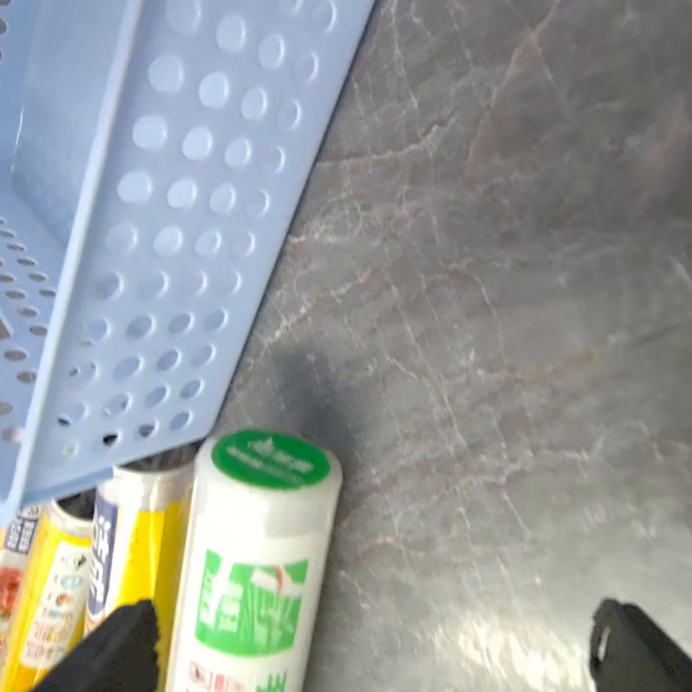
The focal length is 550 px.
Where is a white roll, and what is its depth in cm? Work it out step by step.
Position in the image: (263, 507)
Endpoints: (174, 628), (308, 647)
Apparent span = sqrt((308 - 174)^2 + (647 - 628)^2) = 135 px
Actual span ≈ 4.4 cm
Distance = focal length * actual span / apparent span = 550 * 4.4 / 135 = 17.9 cm
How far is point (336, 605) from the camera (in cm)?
20.2
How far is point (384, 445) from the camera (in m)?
0.19
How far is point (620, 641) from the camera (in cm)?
8.6
